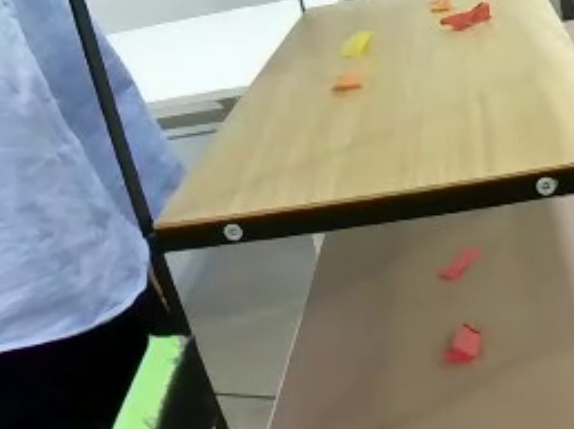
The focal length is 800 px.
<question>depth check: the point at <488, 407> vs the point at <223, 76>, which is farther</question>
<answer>The point at <223, 76></answer>
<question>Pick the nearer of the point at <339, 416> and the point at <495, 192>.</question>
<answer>The point at <495, 192></answer>
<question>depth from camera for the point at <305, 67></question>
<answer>Roughly 501 millimeters</answer>
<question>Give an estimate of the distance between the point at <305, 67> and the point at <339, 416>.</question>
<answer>Roughly 215 millimeters</answer>
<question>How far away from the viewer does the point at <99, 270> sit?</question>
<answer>Roughly 554 millimeters</answer>
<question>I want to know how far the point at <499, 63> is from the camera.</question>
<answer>Roughly 417 millimeters</answer>
